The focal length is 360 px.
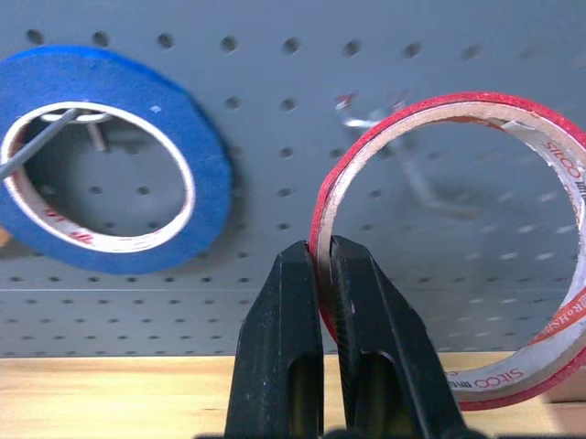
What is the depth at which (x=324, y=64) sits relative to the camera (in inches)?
5.72

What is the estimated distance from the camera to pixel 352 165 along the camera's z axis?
3.38 inches

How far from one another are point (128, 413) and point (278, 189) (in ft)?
0.645

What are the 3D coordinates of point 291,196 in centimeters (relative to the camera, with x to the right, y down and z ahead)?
(0.1, -1.2, 18.3)

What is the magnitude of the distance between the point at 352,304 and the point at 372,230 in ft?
0.431

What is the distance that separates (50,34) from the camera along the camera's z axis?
13.2 centimetres

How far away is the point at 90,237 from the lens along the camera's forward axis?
189mm

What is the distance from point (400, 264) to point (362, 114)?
0.098 meters

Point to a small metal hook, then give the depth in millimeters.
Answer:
(361, 123), 160 millimeters

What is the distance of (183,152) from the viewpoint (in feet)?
0.507

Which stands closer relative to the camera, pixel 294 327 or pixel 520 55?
pixel 294 327

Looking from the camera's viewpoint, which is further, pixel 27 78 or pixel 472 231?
pixel 472 231

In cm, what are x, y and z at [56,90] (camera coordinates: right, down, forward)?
(-8.9, -5.0, 13.7)

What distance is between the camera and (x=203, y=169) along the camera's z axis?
0.161 metres

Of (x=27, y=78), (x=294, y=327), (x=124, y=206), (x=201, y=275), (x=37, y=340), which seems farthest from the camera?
(x=37, y=340)

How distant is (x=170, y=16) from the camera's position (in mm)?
130

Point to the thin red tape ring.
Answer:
(439, 103)

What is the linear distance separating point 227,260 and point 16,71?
0.422ft

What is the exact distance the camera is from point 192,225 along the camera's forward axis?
17.9cm
